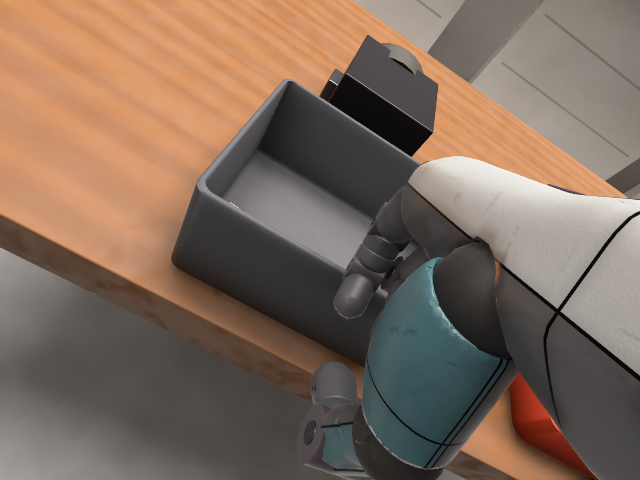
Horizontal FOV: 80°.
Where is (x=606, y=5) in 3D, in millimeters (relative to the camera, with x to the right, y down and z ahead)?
(1403, -1148, 1851)

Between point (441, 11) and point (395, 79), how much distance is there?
2.02 metres

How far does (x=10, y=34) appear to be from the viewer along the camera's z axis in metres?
0.35

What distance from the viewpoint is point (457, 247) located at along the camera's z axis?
0.11 meters

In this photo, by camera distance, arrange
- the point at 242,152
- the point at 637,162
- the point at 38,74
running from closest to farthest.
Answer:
the point at 242,152, the point at 38,74, the point at 637,162

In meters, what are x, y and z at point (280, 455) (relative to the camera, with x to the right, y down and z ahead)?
(-0.105, 0.575, 1.009)

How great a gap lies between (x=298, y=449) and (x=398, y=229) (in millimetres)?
107

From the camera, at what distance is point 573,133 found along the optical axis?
229.1 cm

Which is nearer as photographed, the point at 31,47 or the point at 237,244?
the point at 237,244

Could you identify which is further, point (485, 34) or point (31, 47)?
point (485, 34)

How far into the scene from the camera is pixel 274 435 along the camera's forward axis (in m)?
1.03

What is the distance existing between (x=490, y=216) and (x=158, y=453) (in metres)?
1.03

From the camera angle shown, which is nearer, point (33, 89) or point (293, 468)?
point (33, 89)

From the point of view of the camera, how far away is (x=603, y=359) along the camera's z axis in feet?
0.20

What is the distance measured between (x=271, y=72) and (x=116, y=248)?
349 mm

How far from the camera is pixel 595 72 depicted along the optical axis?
6.728 feet

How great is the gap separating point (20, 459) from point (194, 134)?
83.7cm

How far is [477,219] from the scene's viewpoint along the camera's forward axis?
0.10 metres

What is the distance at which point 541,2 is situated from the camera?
192.5 cm

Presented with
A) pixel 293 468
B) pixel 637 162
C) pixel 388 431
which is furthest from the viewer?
pixel 637 162

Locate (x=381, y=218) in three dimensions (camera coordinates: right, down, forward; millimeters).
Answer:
(32, -11, 196)

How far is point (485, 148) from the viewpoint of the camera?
2.400 ft

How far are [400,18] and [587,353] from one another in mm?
2444
